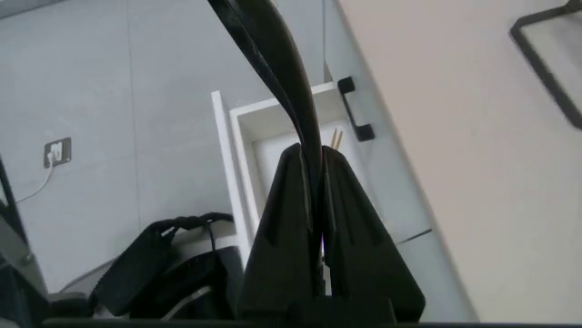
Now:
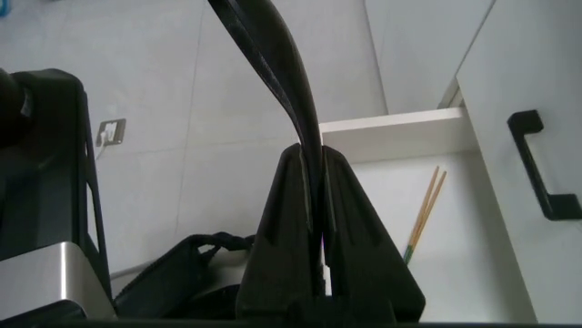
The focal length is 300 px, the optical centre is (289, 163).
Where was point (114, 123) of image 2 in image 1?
[59, 143]
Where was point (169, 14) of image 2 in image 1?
[95, 29]
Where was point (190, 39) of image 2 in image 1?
[121, 52]
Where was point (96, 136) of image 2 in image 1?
[43, 158]
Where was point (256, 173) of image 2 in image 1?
[205, 164]
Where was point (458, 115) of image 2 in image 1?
[332, 87]
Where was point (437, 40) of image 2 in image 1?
[311, 33]
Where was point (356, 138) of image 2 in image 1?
[263, 115]
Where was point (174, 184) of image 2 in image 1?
[130, 188]
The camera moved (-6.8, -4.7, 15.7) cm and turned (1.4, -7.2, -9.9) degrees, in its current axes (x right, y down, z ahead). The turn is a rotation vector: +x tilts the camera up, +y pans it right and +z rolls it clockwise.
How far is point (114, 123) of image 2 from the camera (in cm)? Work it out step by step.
In image 1: (59, 143)
Lens distortion: small
Without the rotation = (59, 143) rotated by (-1.4, 7.2, 9.9) degrees = (120, 119)
Disparity in x = 120 − 114 = 6 px, too small to triangulate
Depth by eye ≈ 128.0 cm
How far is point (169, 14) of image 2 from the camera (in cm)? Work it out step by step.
In image 1: (95, 29)
Lens distortion: small
Without the rotation = (95, 29) rotated by (-1.4, 7.2, 9.9) degrees = (169, 20)
Disparity in y = 20 − 14 = 6 px, too small to triangulate
Depth by eye ≈ 149.7 cm
